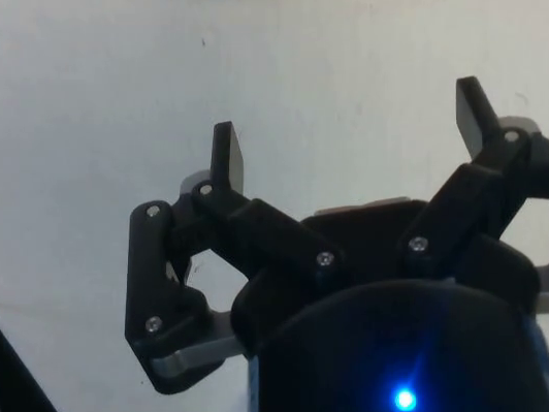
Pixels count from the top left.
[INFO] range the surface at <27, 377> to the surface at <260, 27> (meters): 0.527
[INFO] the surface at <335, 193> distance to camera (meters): 0.574
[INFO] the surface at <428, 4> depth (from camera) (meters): 0.457
